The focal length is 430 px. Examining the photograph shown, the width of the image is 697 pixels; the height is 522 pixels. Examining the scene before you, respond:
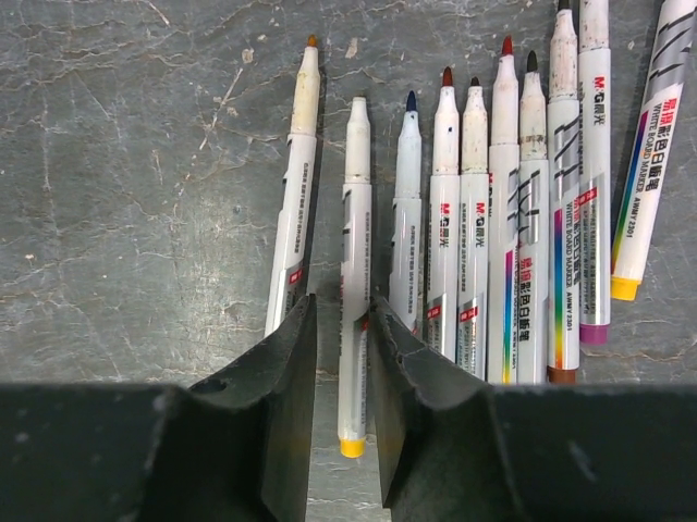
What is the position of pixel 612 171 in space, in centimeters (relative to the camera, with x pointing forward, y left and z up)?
(15.0, -9.4, 3.3)

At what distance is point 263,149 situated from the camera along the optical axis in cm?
15.2

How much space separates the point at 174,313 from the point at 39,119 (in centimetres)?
8.5

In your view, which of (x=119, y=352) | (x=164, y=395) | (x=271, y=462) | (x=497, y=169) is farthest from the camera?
(x=119, y=352)

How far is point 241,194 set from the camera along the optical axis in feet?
0.51

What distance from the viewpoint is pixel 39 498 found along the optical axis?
1.16 inches

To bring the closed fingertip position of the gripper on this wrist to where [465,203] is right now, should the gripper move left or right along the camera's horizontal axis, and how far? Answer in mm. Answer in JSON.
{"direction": "right", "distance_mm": 42}

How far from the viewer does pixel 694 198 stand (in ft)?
0.49

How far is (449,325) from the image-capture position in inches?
5.84

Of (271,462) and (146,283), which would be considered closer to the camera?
(271,462)

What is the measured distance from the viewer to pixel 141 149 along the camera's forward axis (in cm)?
15.3

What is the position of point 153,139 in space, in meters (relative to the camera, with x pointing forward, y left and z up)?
(0.152, 0.070, 0.044)

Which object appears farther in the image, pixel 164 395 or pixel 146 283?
pixel 146 283

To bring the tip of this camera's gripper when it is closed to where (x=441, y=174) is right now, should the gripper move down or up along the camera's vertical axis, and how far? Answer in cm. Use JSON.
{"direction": "up", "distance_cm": 4.7}

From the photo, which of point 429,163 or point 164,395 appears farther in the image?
point 429,163

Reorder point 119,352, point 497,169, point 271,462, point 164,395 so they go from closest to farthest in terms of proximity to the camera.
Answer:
1. point 164,395
2. point 271,462
3. point 497,169
4. point 119,352

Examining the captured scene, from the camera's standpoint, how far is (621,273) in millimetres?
145

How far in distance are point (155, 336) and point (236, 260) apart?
4.4cm

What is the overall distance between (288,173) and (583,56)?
105 millimetres

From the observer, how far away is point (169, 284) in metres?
0.16

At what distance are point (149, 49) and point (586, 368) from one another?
19.7cm

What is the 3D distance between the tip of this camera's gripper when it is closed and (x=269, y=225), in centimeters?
4.1

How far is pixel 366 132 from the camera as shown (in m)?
0.14

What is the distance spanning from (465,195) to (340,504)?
12.9 cm

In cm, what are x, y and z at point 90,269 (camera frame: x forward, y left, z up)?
(15.9, 9.7, -0.3)

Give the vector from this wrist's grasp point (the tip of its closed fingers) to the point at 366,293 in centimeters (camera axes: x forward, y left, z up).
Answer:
(-0.6, -0.8, 0.6)
